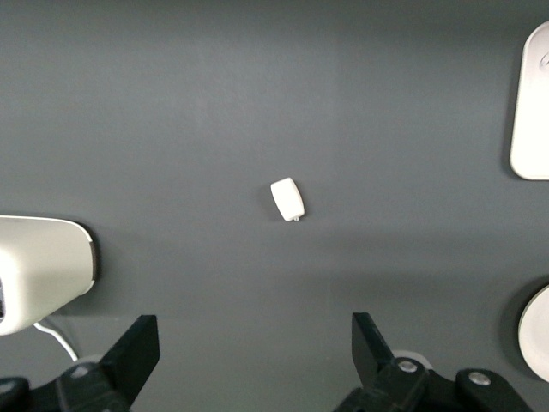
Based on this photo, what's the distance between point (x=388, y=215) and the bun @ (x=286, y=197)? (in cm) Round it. About 17 cm, straight-line.
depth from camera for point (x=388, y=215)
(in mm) Roughly 535 mm from the viewpoint.
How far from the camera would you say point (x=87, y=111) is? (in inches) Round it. Approximately 21 in.
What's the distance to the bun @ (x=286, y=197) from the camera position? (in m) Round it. It's about 0.51 m away.
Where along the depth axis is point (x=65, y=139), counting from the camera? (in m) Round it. It's about 0.55 m away.
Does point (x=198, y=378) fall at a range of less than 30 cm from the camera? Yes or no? no
